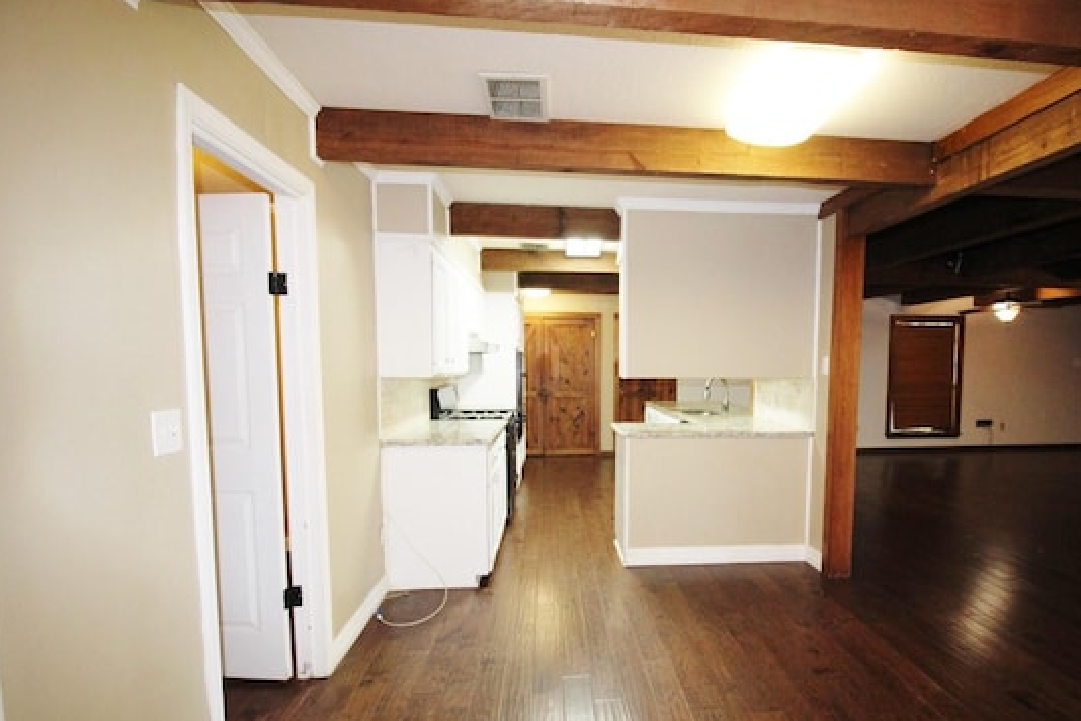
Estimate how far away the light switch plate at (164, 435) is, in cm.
146.4
